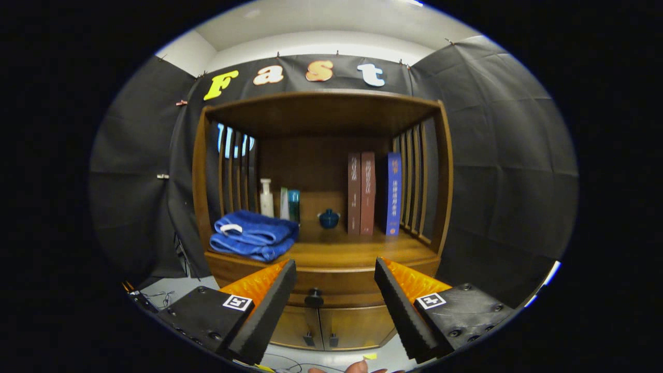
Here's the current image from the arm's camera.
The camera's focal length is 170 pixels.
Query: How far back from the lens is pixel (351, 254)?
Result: 34.5cm
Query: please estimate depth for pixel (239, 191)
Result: 46.9cm
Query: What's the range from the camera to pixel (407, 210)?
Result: 47.6cm
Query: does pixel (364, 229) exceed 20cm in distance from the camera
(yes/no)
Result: yes
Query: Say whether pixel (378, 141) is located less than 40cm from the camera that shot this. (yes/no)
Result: no
